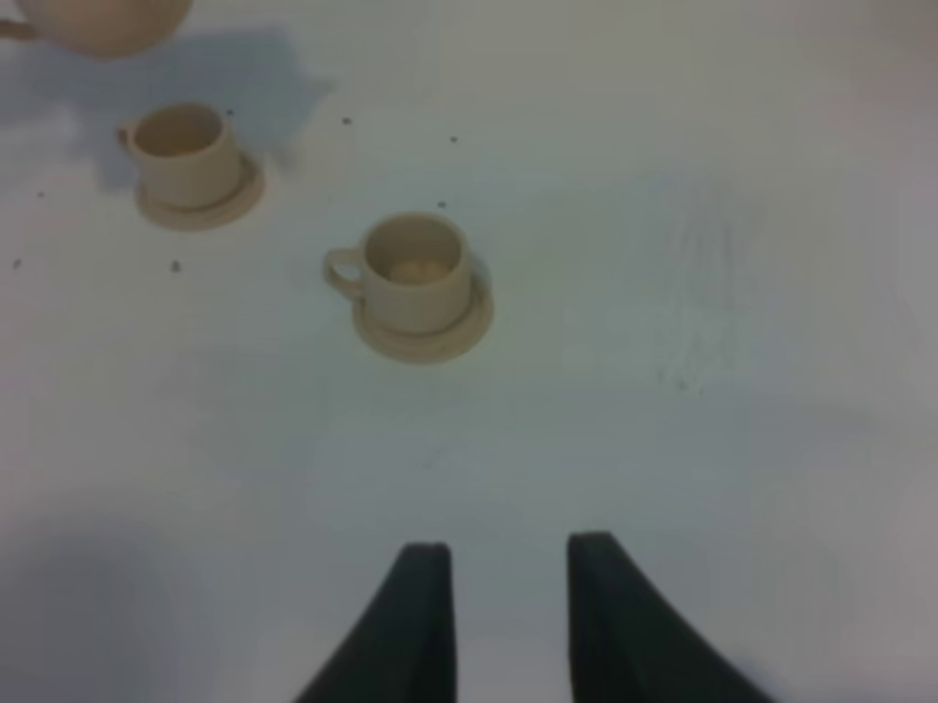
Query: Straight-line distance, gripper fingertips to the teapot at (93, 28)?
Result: 39.8 centimeters
